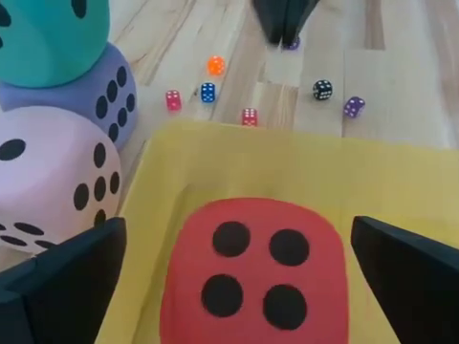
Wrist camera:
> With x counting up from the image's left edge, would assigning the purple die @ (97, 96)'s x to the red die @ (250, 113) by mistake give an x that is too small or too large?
too small
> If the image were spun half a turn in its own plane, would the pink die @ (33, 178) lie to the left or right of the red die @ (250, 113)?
right
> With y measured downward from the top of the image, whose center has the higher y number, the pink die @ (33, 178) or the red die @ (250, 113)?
the pink die
